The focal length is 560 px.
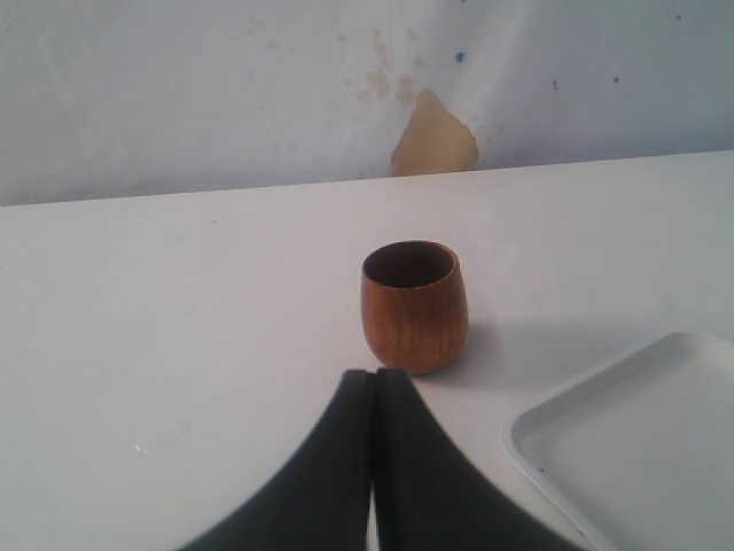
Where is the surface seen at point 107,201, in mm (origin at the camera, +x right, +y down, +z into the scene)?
(-351, -66, 774)

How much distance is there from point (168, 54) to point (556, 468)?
0.616 meters

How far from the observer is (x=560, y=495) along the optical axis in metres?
0.294

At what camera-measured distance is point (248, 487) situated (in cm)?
33.5

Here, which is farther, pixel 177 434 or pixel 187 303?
pixel 187 303

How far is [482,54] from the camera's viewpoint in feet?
2.126

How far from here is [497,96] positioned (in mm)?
673

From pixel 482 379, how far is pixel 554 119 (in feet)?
1.344

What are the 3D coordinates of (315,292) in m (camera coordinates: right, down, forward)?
(-0.045, 0.038, 0.511)

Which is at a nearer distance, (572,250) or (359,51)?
(572,250)

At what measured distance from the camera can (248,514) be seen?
0.067 metres

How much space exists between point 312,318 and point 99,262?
285 mm

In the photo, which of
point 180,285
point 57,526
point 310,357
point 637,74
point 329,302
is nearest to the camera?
point 57,526

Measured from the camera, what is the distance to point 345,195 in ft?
2.275

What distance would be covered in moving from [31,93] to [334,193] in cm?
40.8

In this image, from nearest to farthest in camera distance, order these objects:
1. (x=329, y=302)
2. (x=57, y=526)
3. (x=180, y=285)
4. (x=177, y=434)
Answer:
(x=57, y=526), (x=177, y=434), (x=329, y=302), (x=180, y=285)

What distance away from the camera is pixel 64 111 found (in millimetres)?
737

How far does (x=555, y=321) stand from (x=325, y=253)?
0.785 feet

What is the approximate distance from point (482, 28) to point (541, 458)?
1.573 feet

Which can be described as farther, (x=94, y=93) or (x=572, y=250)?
(x=94, y=93)

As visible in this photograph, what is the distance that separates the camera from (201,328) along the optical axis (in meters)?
0.483

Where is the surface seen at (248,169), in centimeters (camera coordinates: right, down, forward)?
(-15.6, -10.8, 75.7)

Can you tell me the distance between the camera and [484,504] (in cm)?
7.0
